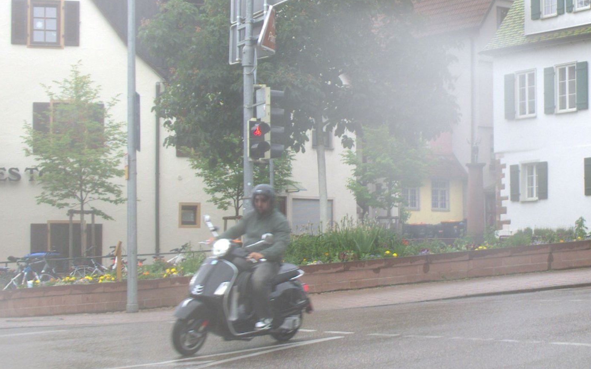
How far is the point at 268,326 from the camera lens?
14464 mm

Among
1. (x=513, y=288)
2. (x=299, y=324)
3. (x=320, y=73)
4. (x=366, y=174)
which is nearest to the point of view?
(x=299, y=324)

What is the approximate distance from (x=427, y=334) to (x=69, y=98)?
26.9 metres

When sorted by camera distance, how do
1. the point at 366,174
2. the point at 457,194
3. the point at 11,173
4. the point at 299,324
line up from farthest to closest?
the point at 457,194 > the point at 366,174 > the point at 11,173 > the point at 299,324

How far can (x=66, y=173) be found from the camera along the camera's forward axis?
3678 centimetres

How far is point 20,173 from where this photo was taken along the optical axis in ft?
131

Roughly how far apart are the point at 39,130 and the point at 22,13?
324 cm

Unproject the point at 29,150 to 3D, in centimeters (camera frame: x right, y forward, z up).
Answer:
(-724, 3996, 93)

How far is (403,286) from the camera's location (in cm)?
2396

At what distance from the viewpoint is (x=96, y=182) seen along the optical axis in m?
37.8

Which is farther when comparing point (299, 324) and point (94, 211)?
point (94, 211)

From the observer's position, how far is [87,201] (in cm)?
4020

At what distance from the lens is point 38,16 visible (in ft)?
132

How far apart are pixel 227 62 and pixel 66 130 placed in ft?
40.9

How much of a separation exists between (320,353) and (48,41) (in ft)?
92.3

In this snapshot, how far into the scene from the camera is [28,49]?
4014cm

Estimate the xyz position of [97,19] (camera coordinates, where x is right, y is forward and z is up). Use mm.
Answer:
(-5479, 40675, 4537)

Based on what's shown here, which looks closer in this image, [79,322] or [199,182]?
[79,322]

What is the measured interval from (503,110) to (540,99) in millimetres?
9292

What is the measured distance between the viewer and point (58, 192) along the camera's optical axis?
3782 cm

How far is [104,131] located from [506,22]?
28.3m

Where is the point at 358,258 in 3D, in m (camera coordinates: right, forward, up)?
(1.08, 25.22, -1.27)
